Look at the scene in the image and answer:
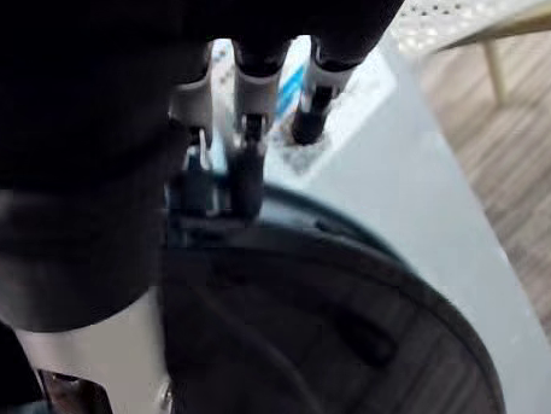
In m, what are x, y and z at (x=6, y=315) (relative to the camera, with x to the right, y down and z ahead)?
(-0.044, 0.018, 0.056)

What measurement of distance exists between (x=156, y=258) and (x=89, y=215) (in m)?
0.021

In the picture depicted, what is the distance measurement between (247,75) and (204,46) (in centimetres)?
5.3

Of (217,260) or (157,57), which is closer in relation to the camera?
(157,57)

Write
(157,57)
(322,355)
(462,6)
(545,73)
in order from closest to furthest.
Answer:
(157,57) → (322,355) → (462,6) → (545,73)

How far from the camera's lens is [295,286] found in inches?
5.76

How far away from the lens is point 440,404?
215mm

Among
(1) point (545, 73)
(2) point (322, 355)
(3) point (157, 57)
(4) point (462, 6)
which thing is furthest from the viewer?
(1) point (545, 73)

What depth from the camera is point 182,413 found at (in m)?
0.151

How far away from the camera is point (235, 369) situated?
6.11 inches

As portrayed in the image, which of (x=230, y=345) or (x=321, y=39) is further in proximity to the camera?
(x=230, y=345)

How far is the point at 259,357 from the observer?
0.523ft

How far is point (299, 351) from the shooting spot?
0.169m

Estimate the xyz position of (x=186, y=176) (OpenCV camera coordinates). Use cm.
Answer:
(-3.1, -1.1, 12.5)

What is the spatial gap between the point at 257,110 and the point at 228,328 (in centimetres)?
8.7

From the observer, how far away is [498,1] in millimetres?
283

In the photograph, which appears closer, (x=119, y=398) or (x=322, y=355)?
(x=119, y=398)

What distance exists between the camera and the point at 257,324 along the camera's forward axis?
150 millimetres

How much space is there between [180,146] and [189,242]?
0.060 metres

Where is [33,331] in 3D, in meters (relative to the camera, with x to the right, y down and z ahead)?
(-0.042, 0.021, 0.059)

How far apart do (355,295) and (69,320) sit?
0.124 m

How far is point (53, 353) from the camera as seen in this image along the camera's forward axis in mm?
62
